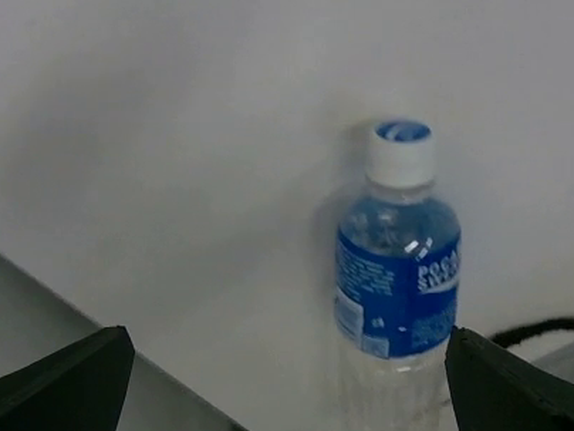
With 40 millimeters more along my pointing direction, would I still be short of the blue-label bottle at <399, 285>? yes
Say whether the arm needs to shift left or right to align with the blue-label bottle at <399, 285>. right
